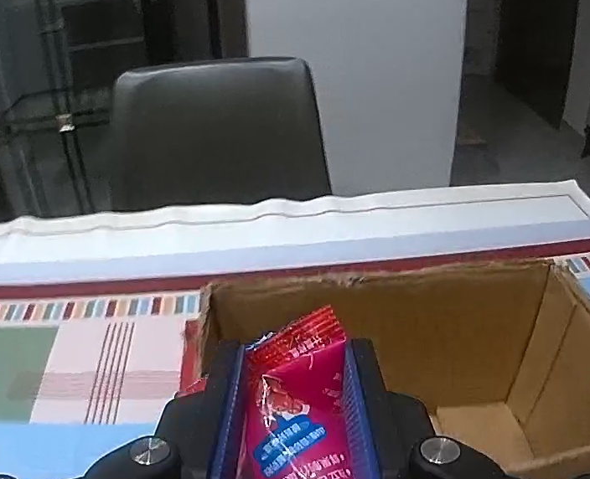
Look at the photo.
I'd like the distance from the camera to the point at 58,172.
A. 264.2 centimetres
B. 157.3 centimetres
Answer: B
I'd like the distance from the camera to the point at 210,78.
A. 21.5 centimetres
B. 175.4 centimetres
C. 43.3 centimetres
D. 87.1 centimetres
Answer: D
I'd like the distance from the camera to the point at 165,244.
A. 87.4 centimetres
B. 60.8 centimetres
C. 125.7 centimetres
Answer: B
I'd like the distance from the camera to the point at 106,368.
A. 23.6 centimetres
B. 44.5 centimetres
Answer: B
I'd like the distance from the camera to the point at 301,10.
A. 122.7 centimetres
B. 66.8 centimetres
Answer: A
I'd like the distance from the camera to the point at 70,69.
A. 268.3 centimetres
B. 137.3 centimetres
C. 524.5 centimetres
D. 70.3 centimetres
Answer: B
